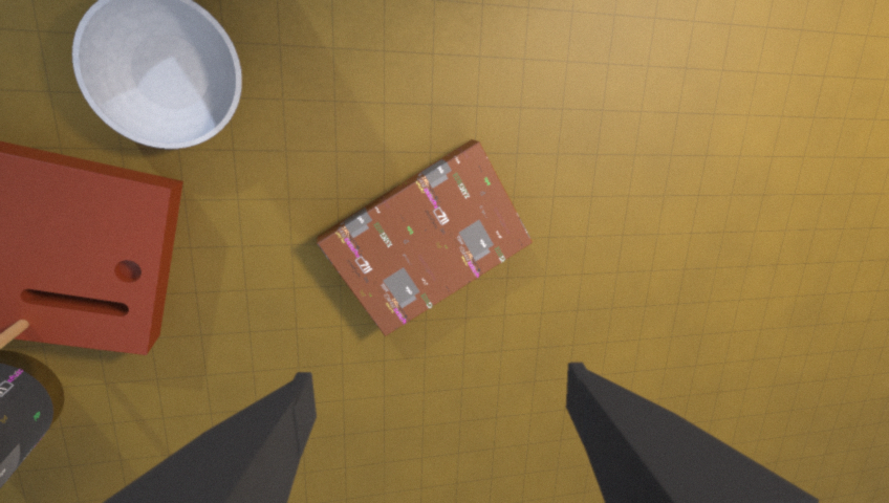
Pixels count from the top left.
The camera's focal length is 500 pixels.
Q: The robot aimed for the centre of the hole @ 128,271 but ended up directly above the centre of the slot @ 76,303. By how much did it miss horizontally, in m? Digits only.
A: 0.035
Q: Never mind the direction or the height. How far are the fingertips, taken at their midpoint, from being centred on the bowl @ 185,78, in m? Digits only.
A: 0.155
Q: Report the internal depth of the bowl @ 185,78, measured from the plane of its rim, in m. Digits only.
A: 0.019
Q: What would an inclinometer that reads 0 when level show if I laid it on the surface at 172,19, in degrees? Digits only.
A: 33
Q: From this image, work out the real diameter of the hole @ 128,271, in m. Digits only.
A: 0.014
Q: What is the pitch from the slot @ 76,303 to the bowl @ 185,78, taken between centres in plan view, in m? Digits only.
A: 0.143
